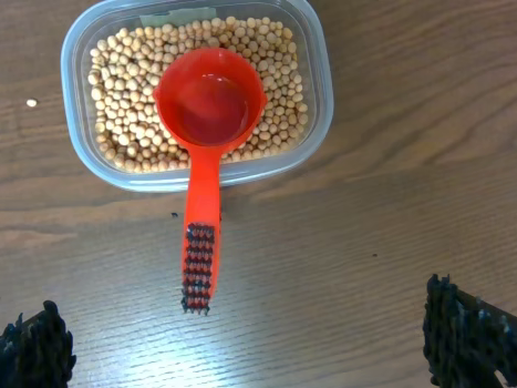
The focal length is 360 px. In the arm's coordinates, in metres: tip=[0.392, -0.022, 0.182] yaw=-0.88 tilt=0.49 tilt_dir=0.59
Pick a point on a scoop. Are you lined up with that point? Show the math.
Scoop: pixel (208, 94)
Going straight down, the gripper lands at: (221, 256)
Offset right in the picture: about -0.010 m
Offset up in the picture: about 0.107 m
Picture right, in the arm's axes = (cos(yaw), sin(yaw)) = (cos(-0.88), sin(-0.88)) = (0.637, -0.771)
Picture up, in the arm's axes = (-sin(yaw), cos(yaw)) = (0.771, 0.637)
Move = offset right * picture right + offset up * picture up = -0.010 * (0.637, -0.771) + 0.107 * (0.771, 0.637) = (0.076, 0.076) m
Target = tip + move = (0.392, -0.022) + (0.076, 0.076) = (0.468, 0.054) m
Distance to move = sqrt(0.076^2 + 0.076^2) = 0.107 m
Lined up (within 0.02 m)? 0.107 >= 0.02, so no
